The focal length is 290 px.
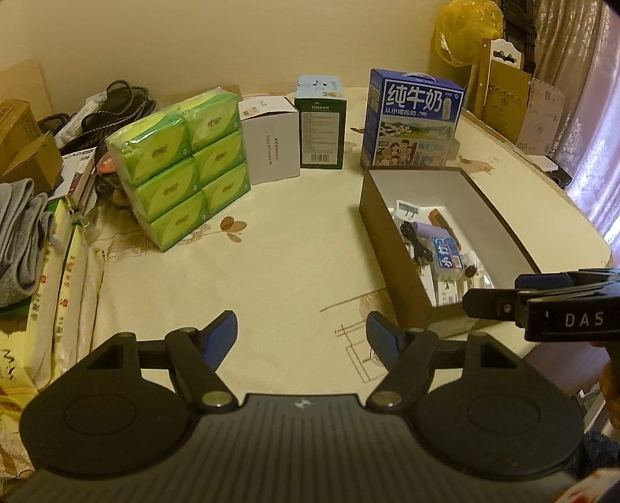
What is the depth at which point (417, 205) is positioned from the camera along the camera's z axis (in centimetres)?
64.9

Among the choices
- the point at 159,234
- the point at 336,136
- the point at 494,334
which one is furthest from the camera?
the point at 336,136

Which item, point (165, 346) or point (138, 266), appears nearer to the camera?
point (165, 346)

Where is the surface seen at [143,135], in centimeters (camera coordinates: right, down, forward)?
(-26.8, -18.7, 41.1)

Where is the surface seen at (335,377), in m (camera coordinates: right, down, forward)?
(0.049, 0.191, 0.387)

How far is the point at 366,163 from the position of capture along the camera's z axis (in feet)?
2.389

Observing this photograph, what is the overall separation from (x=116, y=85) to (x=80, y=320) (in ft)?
3.409

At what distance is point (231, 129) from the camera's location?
1.835 feet

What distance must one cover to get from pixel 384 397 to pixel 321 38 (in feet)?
4.702

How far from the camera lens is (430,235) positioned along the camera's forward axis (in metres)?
0.515

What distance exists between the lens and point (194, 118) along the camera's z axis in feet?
1.553

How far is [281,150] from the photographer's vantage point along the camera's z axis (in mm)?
671

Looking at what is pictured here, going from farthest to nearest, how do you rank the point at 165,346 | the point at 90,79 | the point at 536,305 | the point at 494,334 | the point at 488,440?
the point at 90,79
the point at 494,334
the point at 536,305
the point at 165,346
the point at 488,440

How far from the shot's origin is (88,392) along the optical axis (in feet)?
0.168

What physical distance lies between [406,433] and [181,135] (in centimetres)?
54.2

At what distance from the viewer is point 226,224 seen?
2.010ft

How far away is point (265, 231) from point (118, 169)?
32.5 cm

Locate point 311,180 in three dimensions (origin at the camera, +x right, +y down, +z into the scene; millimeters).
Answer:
(24, -166, 725)

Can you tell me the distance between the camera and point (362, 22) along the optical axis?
41.56 inches

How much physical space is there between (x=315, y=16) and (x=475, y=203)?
108.7 cm

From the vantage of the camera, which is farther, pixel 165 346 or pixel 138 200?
pixel 138 200

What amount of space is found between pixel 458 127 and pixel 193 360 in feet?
4.380

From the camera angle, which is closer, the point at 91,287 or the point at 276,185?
the point at 91,287
